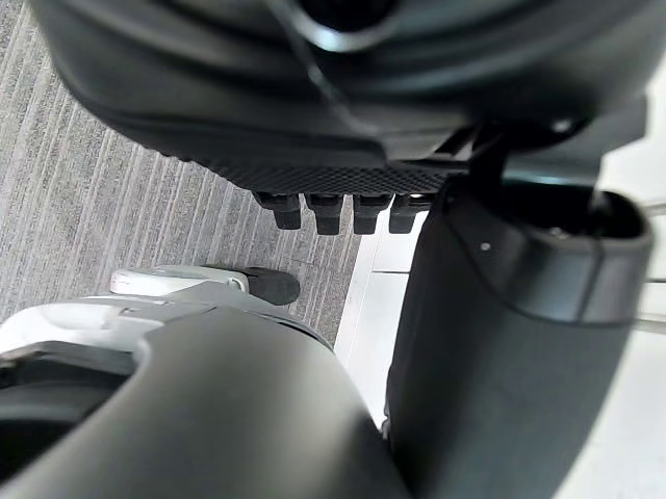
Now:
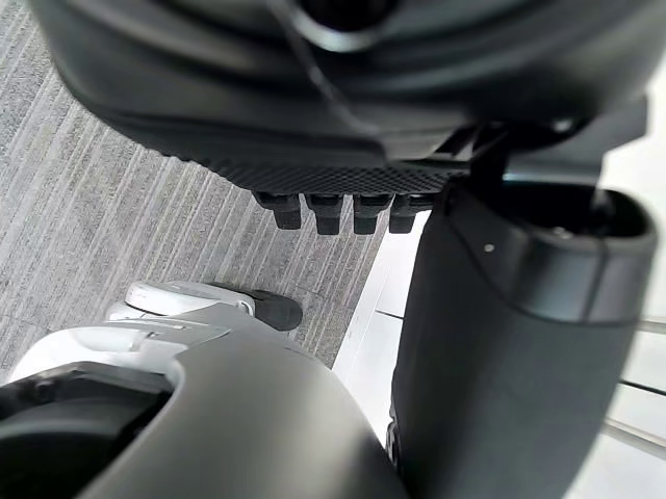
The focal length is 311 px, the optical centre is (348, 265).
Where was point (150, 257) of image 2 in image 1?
[137, 246]
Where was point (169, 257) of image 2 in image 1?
[156, 244]
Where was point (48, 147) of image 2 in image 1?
[13, 146]
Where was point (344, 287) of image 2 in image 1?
[339, 254]
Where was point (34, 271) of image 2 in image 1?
[22, 276]
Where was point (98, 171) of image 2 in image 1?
[69, 164]
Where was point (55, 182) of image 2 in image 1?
[27, 182]
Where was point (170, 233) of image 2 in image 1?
[153, 220]
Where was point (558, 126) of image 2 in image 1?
on the gripper
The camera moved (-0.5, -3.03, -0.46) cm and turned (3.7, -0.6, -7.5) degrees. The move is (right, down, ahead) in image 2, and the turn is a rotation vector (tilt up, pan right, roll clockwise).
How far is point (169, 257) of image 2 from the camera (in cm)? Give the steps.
Same point in image 1: (156, 244)
Lens distortion: small
With the camera's turn undone = (156, 244) rotated by (-3.7, 0.6, 7.5) degrees = (164, 240)
Shift in y = 240 - 257 = -17 px
Pixels from centre = 240 - 265 = -25 px
Depth = (focal length × move down - pixels from centre × move ahead) / shift = (311 × (-3.03) - (-25) × (-0.46)) / (-17) = (-942.33 - 11.5) / (-17) = -953.83 / (-17) = 56.1 cm
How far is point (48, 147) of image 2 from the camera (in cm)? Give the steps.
Same point in image 1: (13, 146)
Lens distortion: too large to triangulate
Depth by eye ≈ 50.4 cm
